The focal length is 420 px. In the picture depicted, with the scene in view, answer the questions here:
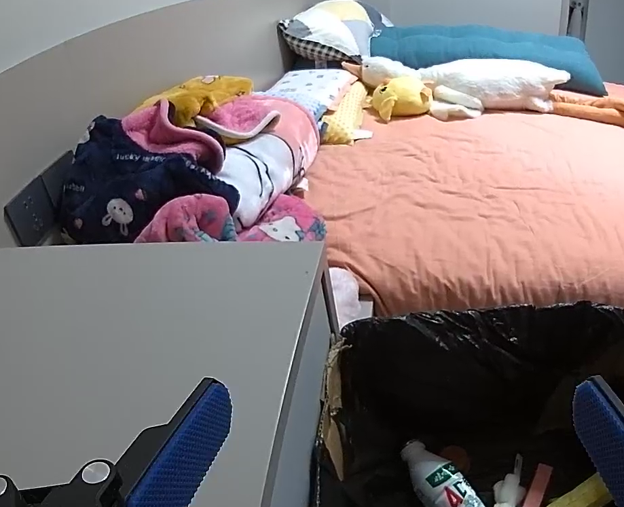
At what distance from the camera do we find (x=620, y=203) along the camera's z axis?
812mm

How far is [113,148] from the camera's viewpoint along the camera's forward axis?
577mm

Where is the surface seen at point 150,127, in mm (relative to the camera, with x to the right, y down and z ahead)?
(-262, -196, 608)

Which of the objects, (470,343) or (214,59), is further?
(214,59)

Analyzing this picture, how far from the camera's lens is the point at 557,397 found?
16.59 inches

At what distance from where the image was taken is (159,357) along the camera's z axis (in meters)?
0.286

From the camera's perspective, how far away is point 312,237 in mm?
739

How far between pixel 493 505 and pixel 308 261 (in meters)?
0.348

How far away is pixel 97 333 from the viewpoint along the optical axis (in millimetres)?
316

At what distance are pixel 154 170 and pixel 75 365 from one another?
0.335 metres

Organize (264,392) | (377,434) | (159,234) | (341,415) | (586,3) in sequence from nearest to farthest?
(264,392) < (341,415) < (377,434) < (159,234) < (586,3)

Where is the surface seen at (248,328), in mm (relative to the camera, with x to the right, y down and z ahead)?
(-46, 52, 296)

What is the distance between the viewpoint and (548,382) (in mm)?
405

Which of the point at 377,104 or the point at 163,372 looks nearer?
the point at 163,372

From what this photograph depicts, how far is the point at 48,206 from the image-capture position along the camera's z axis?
0.583m

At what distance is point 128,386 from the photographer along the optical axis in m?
0.269

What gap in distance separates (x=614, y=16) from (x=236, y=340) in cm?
443.8

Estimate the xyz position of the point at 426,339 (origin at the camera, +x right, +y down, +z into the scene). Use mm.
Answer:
(112, 85, 397)

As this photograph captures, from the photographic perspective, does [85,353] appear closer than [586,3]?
Yes

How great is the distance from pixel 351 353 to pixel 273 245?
13.0cm

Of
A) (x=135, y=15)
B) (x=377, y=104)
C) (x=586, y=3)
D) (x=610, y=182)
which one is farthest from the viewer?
(x=586, y=3)

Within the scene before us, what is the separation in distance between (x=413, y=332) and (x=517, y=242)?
0.494 metres

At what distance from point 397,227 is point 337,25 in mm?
1213
